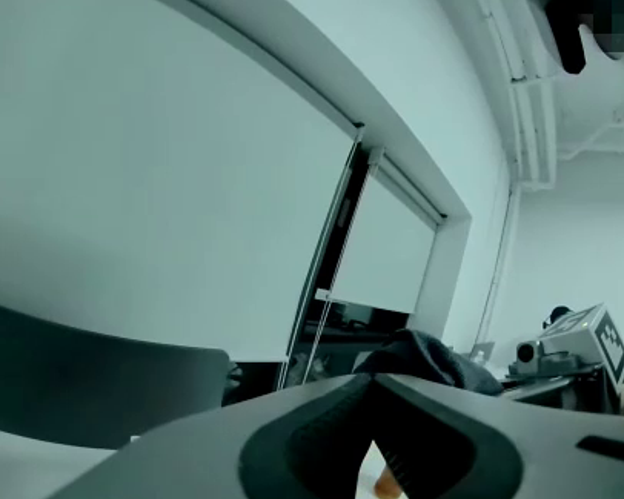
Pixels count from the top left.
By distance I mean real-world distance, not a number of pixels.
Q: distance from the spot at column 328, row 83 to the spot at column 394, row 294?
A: It's about 967 millimeters.
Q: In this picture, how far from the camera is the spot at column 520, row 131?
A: I'd estimate 1331 millimeters.
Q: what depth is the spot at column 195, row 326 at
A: It's roughly 558 millimeters from the lens.
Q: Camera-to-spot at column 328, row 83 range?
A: 655 millimeters or so.
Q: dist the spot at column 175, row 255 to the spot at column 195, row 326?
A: About 177 millimeters, straight-line.
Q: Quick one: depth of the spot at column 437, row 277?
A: Depth: 1220 millimeters.
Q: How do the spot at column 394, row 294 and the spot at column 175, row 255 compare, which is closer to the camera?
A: The spot at column 175, row 255, by the look of it.
